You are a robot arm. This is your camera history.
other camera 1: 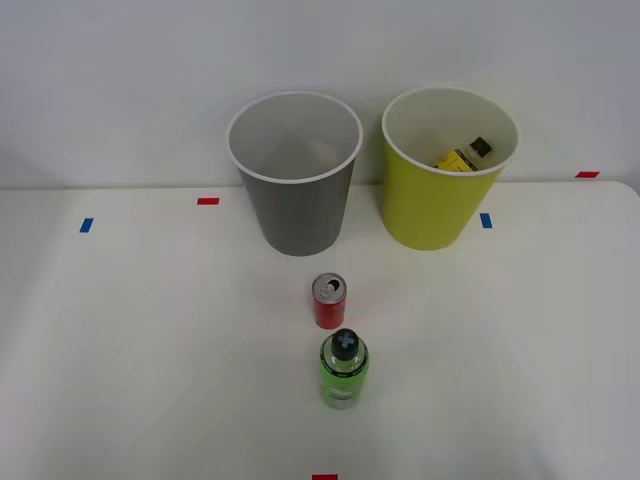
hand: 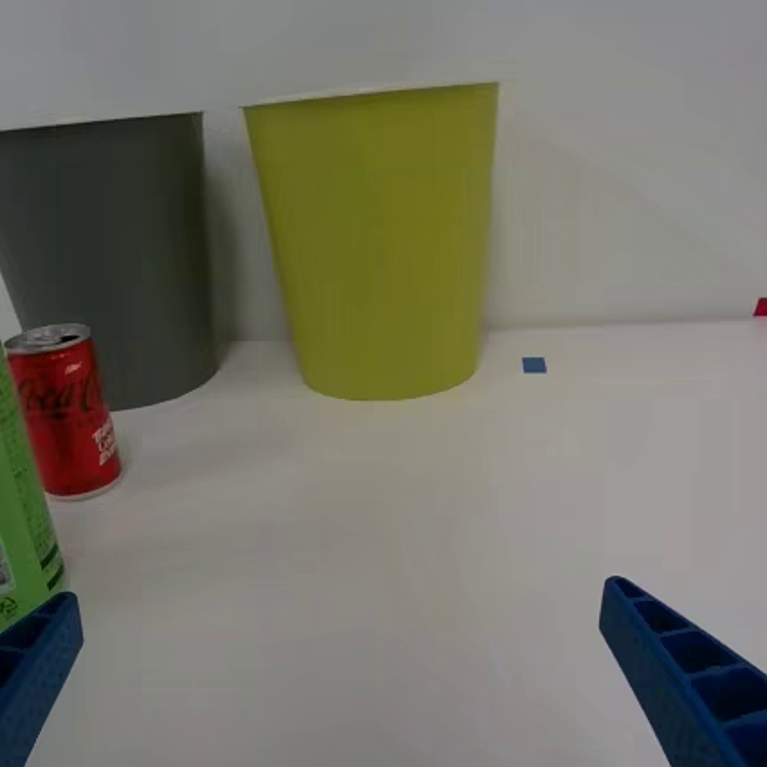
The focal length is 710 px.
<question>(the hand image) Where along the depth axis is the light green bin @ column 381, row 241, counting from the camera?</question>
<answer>50.7 centimeters.</answer>
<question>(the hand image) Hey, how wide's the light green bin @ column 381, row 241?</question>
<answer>17.0 centimeters.</answer>
